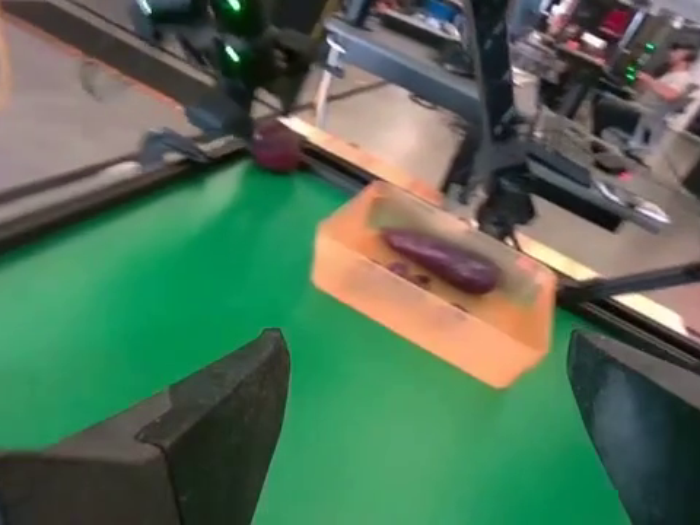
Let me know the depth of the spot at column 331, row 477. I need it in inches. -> Roughly 13.5 in from the viewpoint.
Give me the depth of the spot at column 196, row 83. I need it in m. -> It's roughly 3.171 m from the lens.
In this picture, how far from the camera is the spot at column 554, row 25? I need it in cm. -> Depth: 390.5 cm.
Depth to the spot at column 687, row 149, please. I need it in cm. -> 444.0 cm or so.
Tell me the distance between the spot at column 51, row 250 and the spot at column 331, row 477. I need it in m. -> About 0.315 m apart.
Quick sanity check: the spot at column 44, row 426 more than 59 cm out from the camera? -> nope
